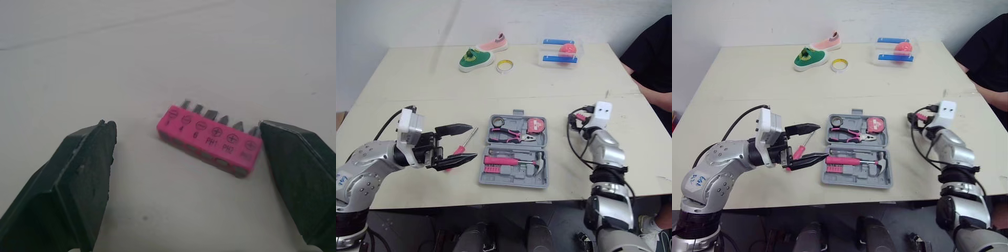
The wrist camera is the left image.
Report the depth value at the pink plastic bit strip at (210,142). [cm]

Approximately 9cm

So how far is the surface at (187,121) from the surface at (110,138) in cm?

Approximately 4cm

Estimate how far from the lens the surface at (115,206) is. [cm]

Approximately 9cm

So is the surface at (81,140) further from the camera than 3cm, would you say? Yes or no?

Yes

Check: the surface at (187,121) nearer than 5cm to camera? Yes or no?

No

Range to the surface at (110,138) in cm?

Approximately 9cm

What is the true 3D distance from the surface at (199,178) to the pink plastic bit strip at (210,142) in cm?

Approximately 2cm

